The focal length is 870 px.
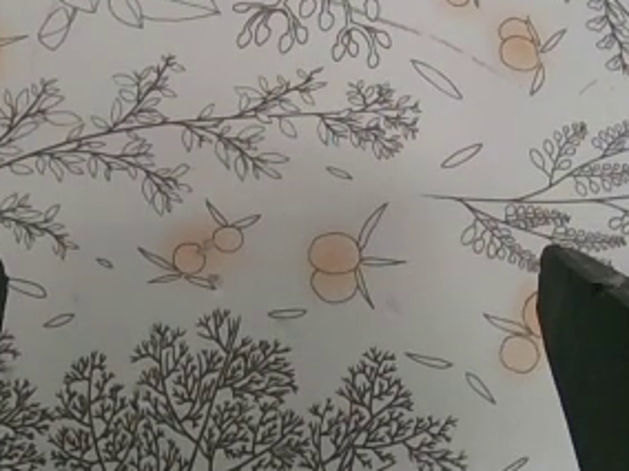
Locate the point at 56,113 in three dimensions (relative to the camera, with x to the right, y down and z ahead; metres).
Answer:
(-0.055, -0.026, 0.180)

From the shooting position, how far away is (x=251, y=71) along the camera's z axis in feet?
0.624

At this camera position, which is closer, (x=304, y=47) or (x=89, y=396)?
(x=89, y=396)

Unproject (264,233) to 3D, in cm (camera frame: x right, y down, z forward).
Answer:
(-1.1, -0.1, 18.3)

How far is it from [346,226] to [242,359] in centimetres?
3.6

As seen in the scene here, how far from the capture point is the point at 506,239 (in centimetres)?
19.3

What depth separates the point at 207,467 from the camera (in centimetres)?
17.2

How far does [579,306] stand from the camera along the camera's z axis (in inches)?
5.19

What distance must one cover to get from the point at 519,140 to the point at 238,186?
6.5cm

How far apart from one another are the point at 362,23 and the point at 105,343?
0.091m

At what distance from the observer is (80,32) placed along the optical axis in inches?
7.28

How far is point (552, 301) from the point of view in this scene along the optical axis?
144 mm

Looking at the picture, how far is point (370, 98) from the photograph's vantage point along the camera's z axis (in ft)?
0.637

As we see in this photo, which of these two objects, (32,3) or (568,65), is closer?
(32,3)

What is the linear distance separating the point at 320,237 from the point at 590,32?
84mm

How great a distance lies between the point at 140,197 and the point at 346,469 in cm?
6.9

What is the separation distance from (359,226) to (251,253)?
2.4 centimetres

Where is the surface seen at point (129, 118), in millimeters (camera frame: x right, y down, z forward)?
(-40, -25, 183)

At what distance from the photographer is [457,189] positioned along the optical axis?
0.193 m

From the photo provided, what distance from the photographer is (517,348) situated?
188 mm
